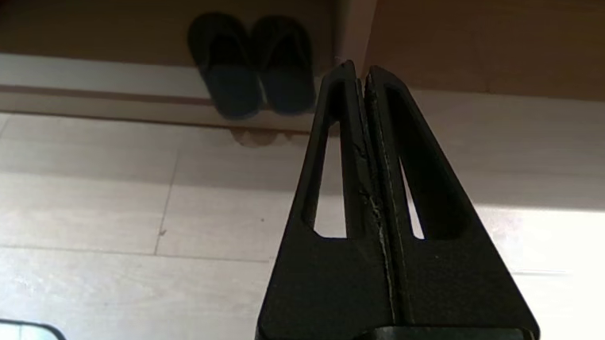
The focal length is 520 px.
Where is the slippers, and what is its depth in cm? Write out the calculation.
Location: (253, 65)
Edges: (198, 68), (312, 57)
Span in the image = √((312 - 198)² + (68 - 57)²) = 115 px
Real span ≈ 20.7 cm
Depth = focal length · real span / span in the image = 520 · 20.7 / 115 = 93.6 cm
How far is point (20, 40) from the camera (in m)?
0.936
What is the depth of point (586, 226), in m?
0.880
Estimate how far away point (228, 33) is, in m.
0.925
